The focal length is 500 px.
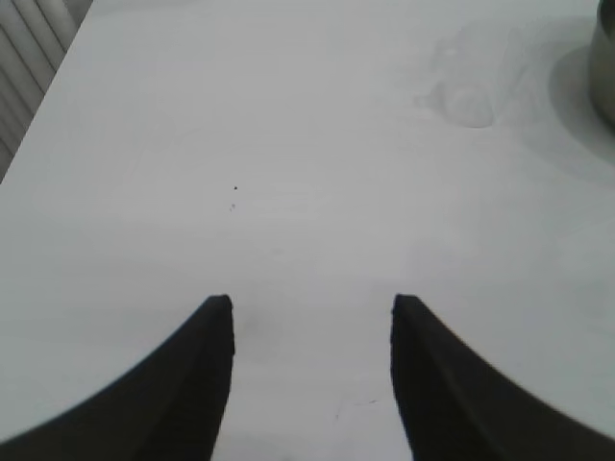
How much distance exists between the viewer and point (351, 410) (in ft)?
1.202

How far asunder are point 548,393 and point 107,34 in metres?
0.603

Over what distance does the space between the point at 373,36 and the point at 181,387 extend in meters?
0.566

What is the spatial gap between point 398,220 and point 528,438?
0.387m

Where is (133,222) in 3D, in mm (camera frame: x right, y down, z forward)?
(-166, 6, 456)

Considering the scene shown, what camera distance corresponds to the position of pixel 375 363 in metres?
0.384

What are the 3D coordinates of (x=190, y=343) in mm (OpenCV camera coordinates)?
(-23, 24, 94)

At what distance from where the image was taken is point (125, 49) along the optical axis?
23.25 inches

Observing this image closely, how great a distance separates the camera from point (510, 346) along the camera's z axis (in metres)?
0.390

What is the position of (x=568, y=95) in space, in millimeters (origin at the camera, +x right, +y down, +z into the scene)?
(266, -126, 523)

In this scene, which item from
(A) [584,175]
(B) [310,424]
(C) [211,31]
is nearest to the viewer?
(B) [310,424]

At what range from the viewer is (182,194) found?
1.547ft

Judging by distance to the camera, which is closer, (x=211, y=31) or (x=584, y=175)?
(x=584, y=175)

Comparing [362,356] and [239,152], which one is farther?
[239,152]

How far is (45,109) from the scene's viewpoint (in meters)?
0.543

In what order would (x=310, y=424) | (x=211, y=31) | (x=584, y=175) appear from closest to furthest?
(x=310, y=424) → (x=584, y=175) → (x=211, y=31)

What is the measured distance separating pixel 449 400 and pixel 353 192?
390 mm

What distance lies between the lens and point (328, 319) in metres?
0.402

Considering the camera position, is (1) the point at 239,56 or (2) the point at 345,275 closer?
(2) the point at 345,275

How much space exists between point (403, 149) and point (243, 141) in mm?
161

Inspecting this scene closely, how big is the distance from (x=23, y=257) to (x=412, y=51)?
451 millimetres

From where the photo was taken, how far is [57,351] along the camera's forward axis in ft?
1.295

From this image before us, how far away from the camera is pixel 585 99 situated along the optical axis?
0.519 m
